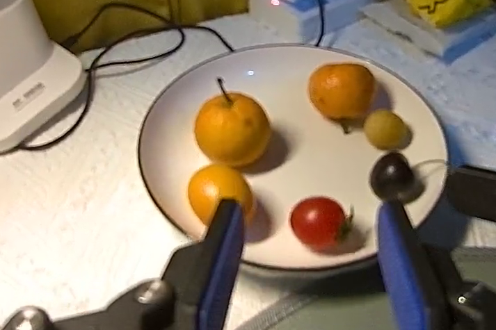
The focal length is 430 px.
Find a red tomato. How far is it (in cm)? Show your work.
Position in the image: (319, 223)
Opposite edges: (295, 205), (344, 241)
Span in pixels = √((344 - 295)² + (241 - 205)²) = 61 px
Physical span ≈ 2.9 cm
Depth = focal length × physical span / span in pixels = 430 × 2.9 / 61 = 20.4 cm
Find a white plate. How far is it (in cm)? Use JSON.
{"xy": [310, 144], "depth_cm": 26.1}
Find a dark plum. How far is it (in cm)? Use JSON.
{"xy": [394, 178], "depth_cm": 22.0}
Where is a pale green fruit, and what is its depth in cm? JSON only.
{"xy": [387, 129], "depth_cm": 25.3}
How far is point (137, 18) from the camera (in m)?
0.36
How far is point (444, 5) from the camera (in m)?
0.35
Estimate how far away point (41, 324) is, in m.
0.06
